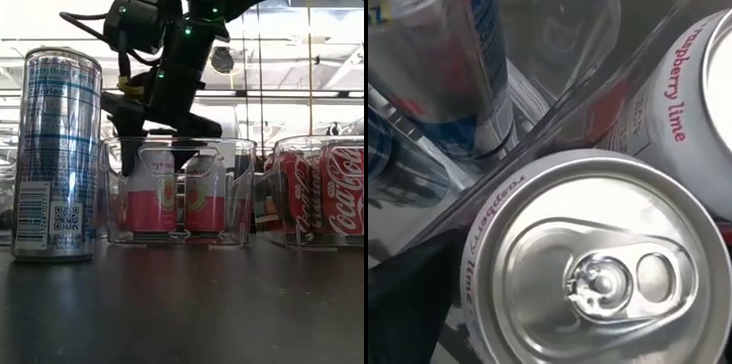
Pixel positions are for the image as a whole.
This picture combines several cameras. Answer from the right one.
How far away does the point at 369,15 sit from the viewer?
0.220 ft

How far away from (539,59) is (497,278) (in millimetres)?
174

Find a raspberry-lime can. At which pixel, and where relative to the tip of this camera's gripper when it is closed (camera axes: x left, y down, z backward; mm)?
[596, 268], offset (-3, 0, 36)

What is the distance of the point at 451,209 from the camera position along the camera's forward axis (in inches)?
7.72

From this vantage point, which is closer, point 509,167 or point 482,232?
point 482,232

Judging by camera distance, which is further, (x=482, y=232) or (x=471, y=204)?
(x=471, y=204)

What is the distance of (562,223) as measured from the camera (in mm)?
78

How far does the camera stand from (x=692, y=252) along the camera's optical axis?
0.254 feet

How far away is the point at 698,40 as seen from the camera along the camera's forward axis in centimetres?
8.8

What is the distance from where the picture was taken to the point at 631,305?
0.233 feet

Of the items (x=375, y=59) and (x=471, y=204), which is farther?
(x=471, y=204)

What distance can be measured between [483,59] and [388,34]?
33mm

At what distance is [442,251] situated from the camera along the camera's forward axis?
8.8cm

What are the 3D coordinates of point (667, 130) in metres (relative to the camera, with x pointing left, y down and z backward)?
(-0.032, -0.014, -0.089)

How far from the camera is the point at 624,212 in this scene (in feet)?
0.26

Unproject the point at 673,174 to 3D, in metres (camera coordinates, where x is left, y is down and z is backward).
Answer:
(-0.033, -0.002, -0.090)

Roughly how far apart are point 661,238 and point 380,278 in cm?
6.3
